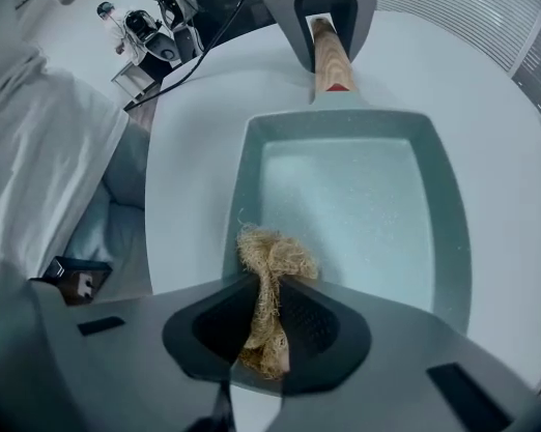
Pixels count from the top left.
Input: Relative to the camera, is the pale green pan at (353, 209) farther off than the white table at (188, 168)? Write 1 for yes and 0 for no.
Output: 0
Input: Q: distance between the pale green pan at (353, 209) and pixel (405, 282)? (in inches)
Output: 2.7 in
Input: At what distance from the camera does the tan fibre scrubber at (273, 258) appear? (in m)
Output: 0.111 m
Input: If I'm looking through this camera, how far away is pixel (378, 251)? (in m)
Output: 0.101 m
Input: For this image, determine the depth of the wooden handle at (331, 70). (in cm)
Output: 9.7 cm
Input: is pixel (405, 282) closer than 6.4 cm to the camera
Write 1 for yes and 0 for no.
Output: 0
